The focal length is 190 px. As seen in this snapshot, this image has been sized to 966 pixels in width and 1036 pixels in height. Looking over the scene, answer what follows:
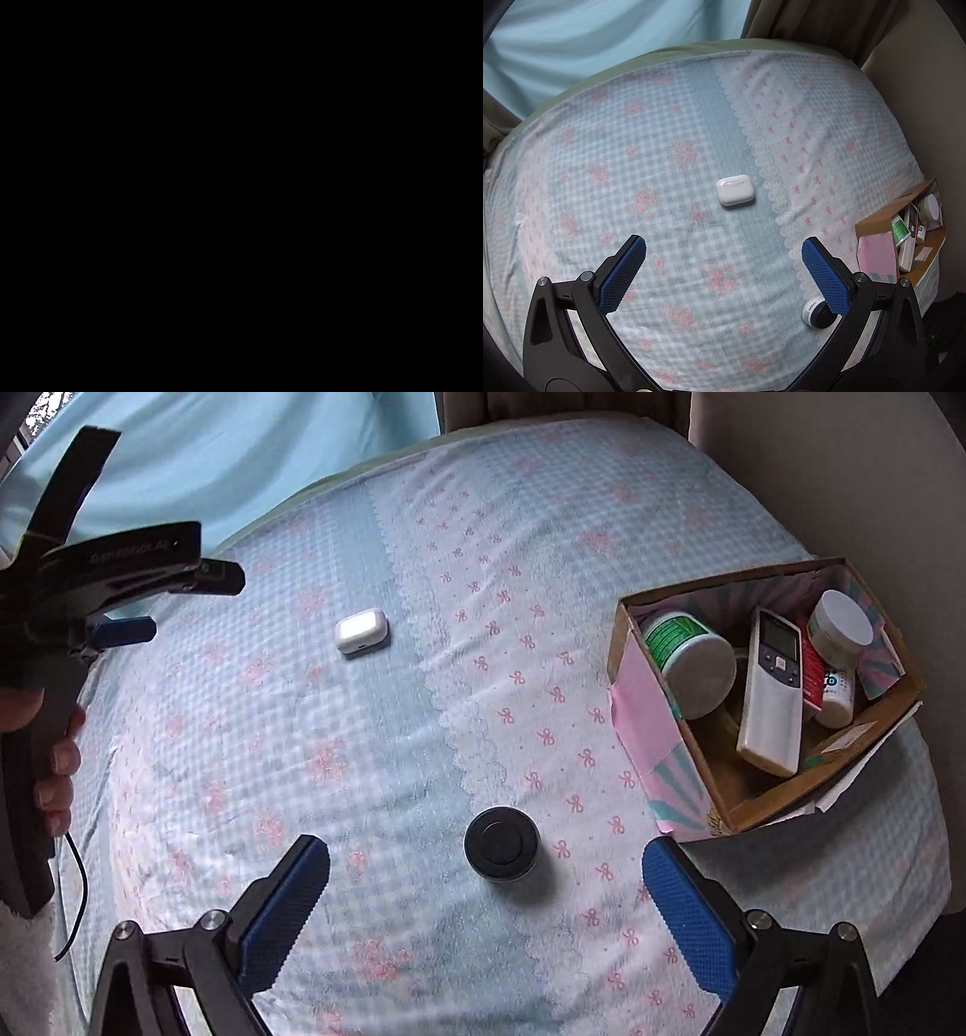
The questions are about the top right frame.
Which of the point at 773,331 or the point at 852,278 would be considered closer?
the point at 852,278

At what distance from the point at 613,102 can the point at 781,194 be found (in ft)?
1.329

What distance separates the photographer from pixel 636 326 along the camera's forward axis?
220 mm

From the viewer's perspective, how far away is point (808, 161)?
13.02 inches

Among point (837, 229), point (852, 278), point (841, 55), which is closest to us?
point (852, 278)

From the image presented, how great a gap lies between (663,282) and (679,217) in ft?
0.363

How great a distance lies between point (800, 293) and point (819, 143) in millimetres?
293

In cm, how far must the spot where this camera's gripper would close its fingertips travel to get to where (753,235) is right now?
17.0

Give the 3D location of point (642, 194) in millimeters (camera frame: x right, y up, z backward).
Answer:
(-138, -15, -289)

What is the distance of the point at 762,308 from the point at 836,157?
1.059 feet

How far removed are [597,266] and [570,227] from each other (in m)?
0.094

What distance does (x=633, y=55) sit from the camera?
0.537m

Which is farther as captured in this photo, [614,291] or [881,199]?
[881,199]

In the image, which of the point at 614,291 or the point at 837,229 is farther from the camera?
the point at 837,229

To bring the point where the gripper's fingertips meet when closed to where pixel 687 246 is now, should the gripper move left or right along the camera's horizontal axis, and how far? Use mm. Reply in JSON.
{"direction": "left", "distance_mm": 59}

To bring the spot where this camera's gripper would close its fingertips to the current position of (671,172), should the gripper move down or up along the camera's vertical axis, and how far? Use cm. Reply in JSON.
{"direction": "up", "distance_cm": 5.5}

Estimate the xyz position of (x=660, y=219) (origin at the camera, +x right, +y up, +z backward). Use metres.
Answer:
(-0.103, -0.054, -0.281)

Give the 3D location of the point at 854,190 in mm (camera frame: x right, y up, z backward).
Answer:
(269, -10, -322)

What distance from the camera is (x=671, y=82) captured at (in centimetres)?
36.2

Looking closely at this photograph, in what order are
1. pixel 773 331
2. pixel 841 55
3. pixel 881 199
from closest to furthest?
pixel 773 331 < pixel 881 199 < pixel 841 55

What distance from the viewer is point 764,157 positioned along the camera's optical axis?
0.328 metres

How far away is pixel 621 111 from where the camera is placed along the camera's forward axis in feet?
1.087

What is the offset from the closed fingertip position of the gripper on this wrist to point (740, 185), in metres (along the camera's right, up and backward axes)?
(0.023, 0.034, -0.161)

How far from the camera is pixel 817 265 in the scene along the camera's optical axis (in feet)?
0.288

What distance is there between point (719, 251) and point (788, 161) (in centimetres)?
19.9

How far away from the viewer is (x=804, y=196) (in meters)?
0.312

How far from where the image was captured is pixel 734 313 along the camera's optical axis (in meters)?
0.245
